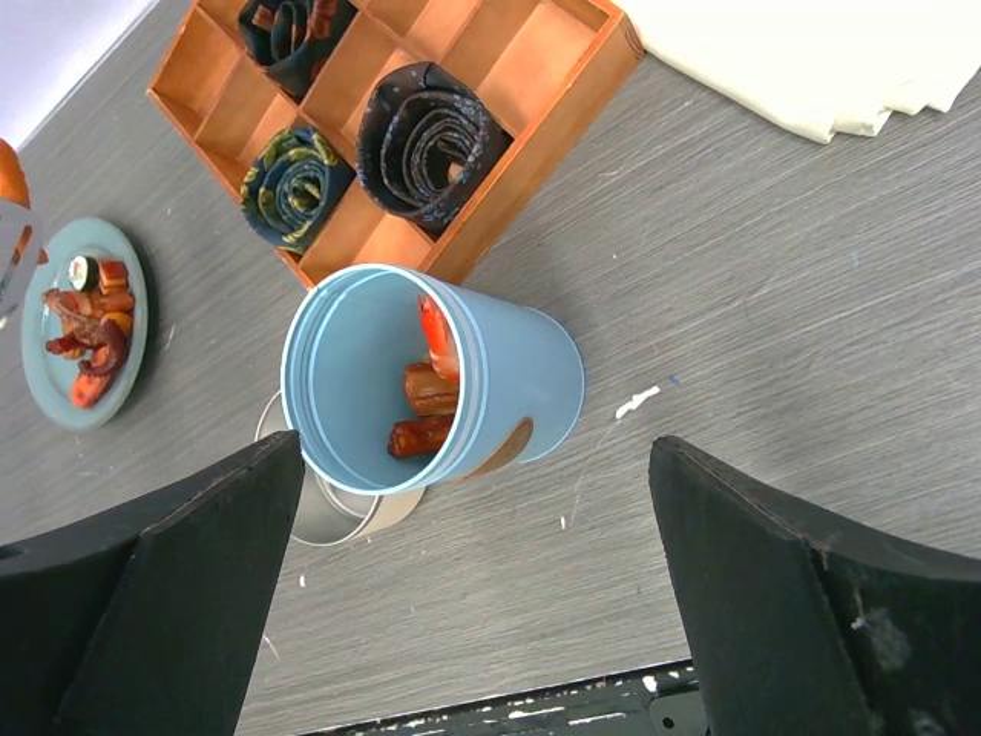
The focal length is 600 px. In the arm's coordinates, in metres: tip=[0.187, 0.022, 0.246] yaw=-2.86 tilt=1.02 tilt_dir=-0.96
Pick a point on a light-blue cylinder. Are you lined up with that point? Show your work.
Light-blue cylinder: at (356, 333)
Where the gripper would land if lowered vertically: (664, 426)
Error right in the image ≈ -0.137 m
Error up in the image ≈ 0.050 m
Image right, in the arm's axes = (cos(yaw), sin(yaw)) = (cos(-2.86), sin(-2.86)) = (-0.961, -0.278)
Image up, in the arm's axes = (-sin(yaw), cos(yaw)) = (0.278, -0.961)
Move = error right × image right + error up × image up = -0.137 × (-0.961, -0.278) + 0.050 × (0.278, -0.961) = (0.146, -0.010) m
Target = tip + move = (0.187, 0.022) + (0.146, -0.010) = (0.333, 0.012) m
Distance to move = √(0.146² + (-0.010)²) = 0.146 m
Lined up (within 0.02 m)? 0.146 ≥ 0.02, so no
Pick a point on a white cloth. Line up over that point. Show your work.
White cloth: at (825, 68)
Where the gripper would land if lowered vertically: (664, 426)
Error right in the image ≈ 0.089 m
Error up in the image ≈ 0.187 m
Image right, in the arm's axes = (cos(yaw), sin(yaw)) = (cos(-2.86), sin(-2.86)) = (-0.961, -0.278)
Image up, in the arm's axes = (-sin(yaw), cos(yaw)) = (0.278, -0.961)
Move = error right × image right + error up × image up = 0.089 × (-0.961, -0.278) + 0.187 × (0.278, -0.961) = (-0.034, -0.204) m
Target = tip + move = (0.187, 0.022) + (-0.034, -0.204) = (0.153, -0.182) m
Distance to move = √((-0.034)² + (-0.204)²) = 0.207 m
Lined up already (within 0.02 m)? 0.207 ≥ 0.02, so no
